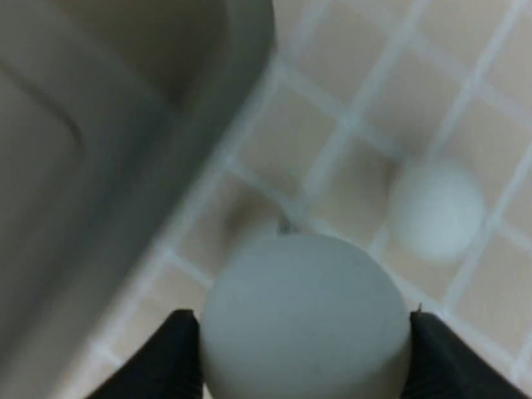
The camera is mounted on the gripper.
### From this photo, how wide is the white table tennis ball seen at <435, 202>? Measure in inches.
about 1.7in

